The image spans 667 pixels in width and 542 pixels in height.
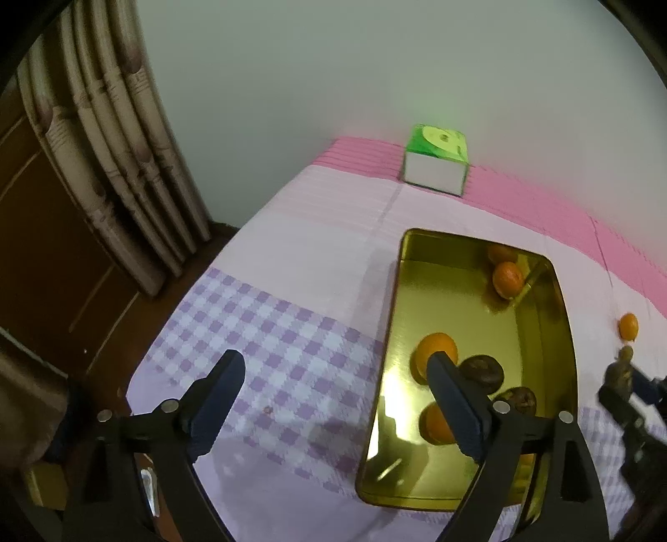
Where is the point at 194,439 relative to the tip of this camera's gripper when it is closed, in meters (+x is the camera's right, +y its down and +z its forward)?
(-0.044, 0.014, -0.071)

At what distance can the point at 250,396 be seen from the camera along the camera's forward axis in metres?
0.200

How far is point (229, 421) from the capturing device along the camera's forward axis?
0.186m

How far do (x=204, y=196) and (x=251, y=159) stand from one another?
38.4 centimetres

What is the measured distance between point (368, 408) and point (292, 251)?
18.9 centimetres

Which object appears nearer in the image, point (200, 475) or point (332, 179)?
point (200, 475)

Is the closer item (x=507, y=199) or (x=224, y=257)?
(x=224, y=257)

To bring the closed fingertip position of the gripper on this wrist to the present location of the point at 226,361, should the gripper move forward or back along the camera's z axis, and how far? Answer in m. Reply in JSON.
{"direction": "back", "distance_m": 0.034}

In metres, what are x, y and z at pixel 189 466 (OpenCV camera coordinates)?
(-0.038, 0.048, 0.046)

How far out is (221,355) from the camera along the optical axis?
8.82 inches

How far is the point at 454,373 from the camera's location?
0.090 m

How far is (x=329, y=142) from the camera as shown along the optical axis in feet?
1.670

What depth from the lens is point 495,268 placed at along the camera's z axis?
0.773ft

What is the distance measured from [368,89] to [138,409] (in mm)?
593

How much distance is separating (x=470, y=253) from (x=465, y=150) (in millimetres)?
200

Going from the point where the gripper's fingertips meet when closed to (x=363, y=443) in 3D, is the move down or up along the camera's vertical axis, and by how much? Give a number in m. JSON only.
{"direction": "down", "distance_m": 0.091}

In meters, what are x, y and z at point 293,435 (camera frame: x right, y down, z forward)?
(-0.033, 0.123, 0.179)

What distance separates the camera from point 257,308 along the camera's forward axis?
0.822ft

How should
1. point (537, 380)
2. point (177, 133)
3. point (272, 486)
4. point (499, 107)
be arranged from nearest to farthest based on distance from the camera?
point (272, 486)
point (537, 380)
point (499, 107)
point (177, 133)

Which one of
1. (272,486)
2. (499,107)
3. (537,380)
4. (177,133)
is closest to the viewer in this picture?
(272,486)

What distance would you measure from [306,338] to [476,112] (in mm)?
446

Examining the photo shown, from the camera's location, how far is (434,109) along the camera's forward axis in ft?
1.154

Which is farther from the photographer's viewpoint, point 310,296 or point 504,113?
point 504,113

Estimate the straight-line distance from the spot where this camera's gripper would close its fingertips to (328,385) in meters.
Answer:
0.088

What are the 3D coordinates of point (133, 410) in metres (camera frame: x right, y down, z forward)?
(-0.214, 0.136, 0.185)

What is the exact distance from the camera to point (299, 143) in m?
0.541

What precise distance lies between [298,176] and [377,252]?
0.682ft
